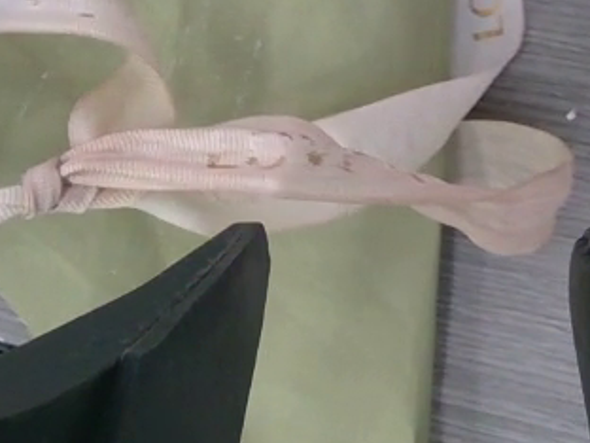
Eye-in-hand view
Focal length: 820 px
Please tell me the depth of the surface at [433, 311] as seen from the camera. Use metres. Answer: 0.247
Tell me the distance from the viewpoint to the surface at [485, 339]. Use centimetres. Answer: 26.1
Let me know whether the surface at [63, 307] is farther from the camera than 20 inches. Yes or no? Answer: no
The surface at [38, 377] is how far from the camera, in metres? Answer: 0.085
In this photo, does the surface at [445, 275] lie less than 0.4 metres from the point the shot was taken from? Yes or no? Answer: yes
